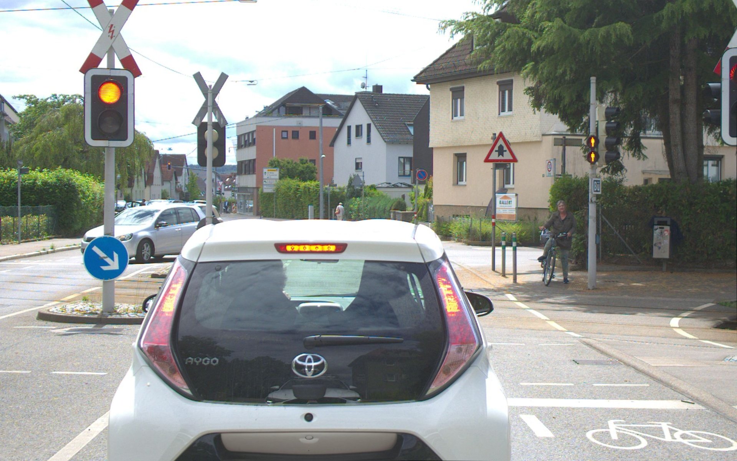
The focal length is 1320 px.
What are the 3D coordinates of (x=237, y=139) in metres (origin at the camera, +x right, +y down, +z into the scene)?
(-2.95, -1.96, 30.11)

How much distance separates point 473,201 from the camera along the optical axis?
56271mm

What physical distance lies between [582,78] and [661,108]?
1.82 meters

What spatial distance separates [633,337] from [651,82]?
12.5m

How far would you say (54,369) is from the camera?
40.4ft

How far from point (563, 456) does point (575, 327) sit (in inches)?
420

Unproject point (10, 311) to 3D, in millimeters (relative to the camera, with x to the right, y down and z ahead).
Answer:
(-5191, 1243, 19230)

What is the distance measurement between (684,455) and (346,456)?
12.9 feet

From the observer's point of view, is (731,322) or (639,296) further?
(639,296)

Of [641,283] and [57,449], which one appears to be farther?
[641,283]

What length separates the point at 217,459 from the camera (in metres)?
4.93

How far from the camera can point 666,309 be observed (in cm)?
2252

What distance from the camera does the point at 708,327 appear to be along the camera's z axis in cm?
1943

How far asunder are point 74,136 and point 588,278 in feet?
159

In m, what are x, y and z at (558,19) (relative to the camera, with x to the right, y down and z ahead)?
(3.87, -4.12, 26.43)

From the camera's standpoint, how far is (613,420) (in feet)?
32.5

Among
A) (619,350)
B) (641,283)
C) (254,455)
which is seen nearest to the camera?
(254,455)

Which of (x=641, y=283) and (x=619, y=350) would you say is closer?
(x=619, y=350)

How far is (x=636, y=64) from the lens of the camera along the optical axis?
26290mm

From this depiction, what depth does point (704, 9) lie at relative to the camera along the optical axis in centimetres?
2421

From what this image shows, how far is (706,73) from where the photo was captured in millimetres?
28069

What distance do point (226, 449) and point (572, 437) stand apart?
14.8 feet

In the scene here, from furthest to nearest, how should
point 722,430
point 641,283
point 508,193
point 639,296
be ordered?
1. point 508,193
2. point 641,283
3. point 639,296
4. point 722,430
